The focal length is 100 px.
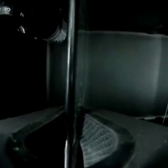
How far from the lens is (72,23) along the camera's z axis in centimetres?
7.2

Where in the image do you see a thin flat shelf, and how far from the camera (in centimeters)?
[72, 41], 7.7 centimeters

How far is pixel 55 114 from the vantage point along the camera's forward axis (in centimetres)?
9.5

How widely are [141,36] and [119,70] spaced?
0.116 meters

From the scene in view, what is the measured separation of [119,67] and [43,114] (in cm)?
25.2

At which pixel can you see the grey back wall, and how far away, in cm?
[139, 72], 29.5 cm

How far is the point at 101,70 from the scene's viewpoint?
0.293m

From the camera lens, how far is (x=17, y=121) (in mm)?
71

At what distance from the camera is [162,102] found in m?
0.323

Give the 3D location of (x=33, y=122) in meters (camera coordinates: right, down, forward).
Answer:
(-0.037, 0.031, 0.075)

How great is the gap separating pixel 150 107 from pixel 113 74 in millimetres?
179

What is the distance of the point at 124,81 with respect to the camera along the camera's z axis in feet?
0.989

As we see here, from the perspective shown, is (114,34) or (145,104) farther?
(145,104)

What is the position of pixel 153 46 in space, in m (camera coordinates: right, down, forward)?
(0.207, -0.100, 0.268)

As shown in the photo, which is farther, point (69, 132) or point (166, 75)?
point (166, 75)

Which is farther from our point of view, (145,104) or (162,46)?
(145,104)

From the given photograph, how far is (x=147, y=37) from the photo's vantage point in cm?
26.2

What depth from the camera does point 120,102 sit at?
1.059ft
